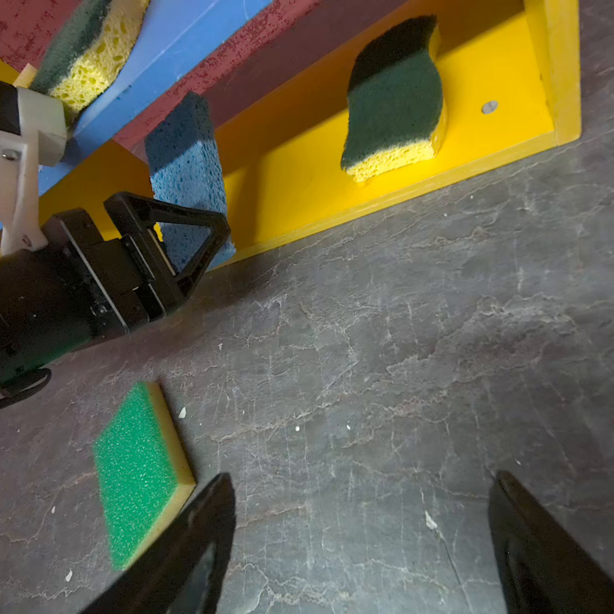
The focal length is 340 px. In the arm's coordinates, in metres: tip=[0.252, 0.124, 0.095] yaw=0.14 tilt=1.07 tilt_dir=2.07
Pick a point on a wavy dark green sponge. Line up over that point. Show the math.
Wavy dark green sponge: at (394, 101)
Where the gripper would land: (457, 500)
Offset right in the picture ≈ 0.001 m
Offset up in the picture ≈ 0.217 m
Picture right, in the arm's axes = (cos(yaw), sin(yaw)) = (cos(0.14), sin(0.14)) = (0.990, 0.140)
Picture up, in the arm's axes = (-sin(yaw), cos(yaw)) = (-0.140, 0.990)
Move = offset right * picture right + offset up * picture up = 0.001 * (0.990, 0.140) + 0.217 * (-0.140, 0.990) = (-0.029, 0.215) m
New position = tip + move = (0.252, 0.124) + (-0.029, 0.215) = (0.223, 0.339) m
Length of the move = sqrt((-0.029)^2 + 0.215^2) = 0.217 m
Lined up to begin with (within 0.02 m)? 0.217 >= 0.02, so no
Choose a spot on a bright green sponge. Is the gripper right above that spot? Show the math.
Bright green sponge: at (137, 474)
Where the gripper would land: (457, 500)
Offset right in the picture ≈ -0.231 m
Offset up in the picture ≈ 0.014 m
Picture right, in the arm's axes = (cos(yaw), sin(yaw)) = (cos(0.14), sin(0.14)) = (0.990, 0.140)
Picture up, in the arm's axes = (-sin(yaw), cos(yaw)) = (-0.140, 0.990)
Move = offset right * picture right + offset up * picture up = -0.231 * (0.990, 0.140) + 0.014 * (-0.140, 0.990) = (-0.231, -0.018) m
New position = tip + move = (0.252, 0.124) + (-0.231, -0.018) = (0.021, 0.106) m
Length of the move = sqrt((-0.231)^2 + (-0.018)^2) = 0.232 m
Lined up (within 0.02 m)? 0.232 >= 0.02, so no
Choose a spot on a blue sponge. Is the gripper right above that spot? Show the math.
Blue sponge: at (184, 175)
Where the gripper would land: (457, 500)
Offset right in the picture ≈ -0.159 m
Offset up in the picture ≈ 0.205 m
Picture right, in the arm's axes = (cos(yaw), sin(yaw)) = (cos(0.14), sin(0.14)) = (0.990, 0.140)
Picture up, in the arm's axes = (-sin(yaw), cos(yaw)) = (-0.140, 0.990)
Move = offset right * picture right + offset up * picture up = -0.159 * (0.990, 0.140) + 0.205 * (-0.140, 0.990) = (-0.186, 0.181) m
New position = tip + move = (0.252, 0.124) + (-0.186, 0.181) = (0.066, 0.305) m
Length of the move = sqrt((-0.186)^2 + 0.181^2) = 0.260 m
Lined up (within 0.02 m)? 0.260 >= 0.02, so no
